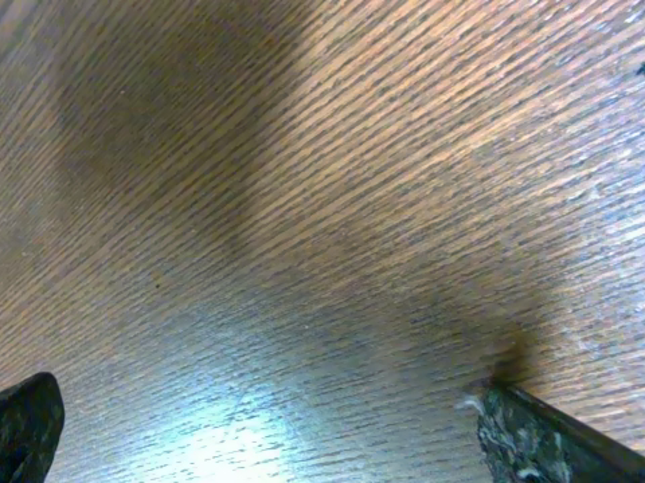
the surface at (298, 110) depth estimate: 10.2 centimetres
the surface at (436, 126) → the surface at (281, 108) length: 3.6 centimetres
can see the brown wooden table: yes
